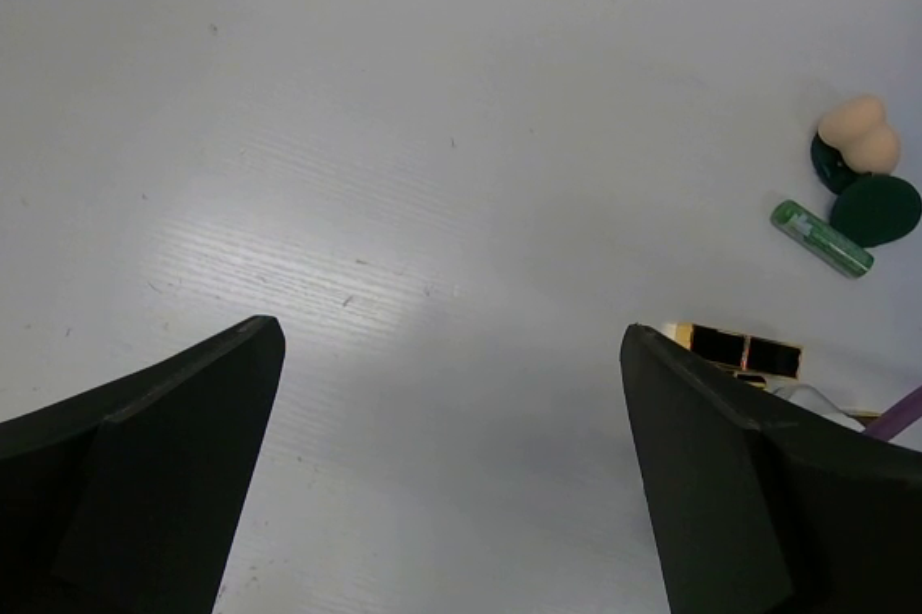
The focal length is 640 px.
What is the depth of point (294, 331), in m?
0.39
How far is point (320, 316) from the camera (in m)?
0.39
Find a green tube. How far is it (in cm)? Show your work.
Pixel: (791, 217)
Opposite edges: (777, 209), (867, 271)
Span in pixels = sqrt((867 - 777)^2 + (271 - 209)^2) = 109 px
Actual span: about 7.1 cm
Distance from the camera = focal length * actual span / span in pixels = 640 * 7.1 / 109 = 41.7 cm
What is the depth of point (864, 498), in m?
0.06
